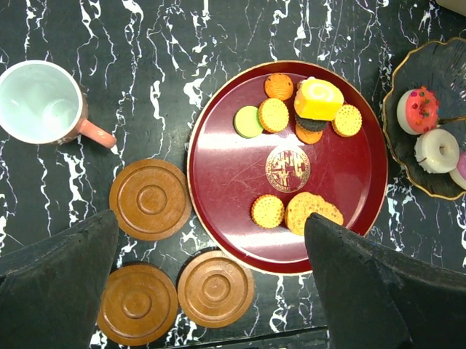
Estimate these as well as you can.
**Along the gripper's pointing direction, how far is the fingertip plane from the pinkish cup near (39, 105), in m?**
Estimated 0.222 meters.

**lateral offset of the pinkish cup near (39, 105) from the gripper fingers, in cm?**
My estimate is 20.6 centimeters to the left.

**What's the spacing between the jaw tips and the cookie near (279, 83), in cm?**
It measures 34.9 centimeters.

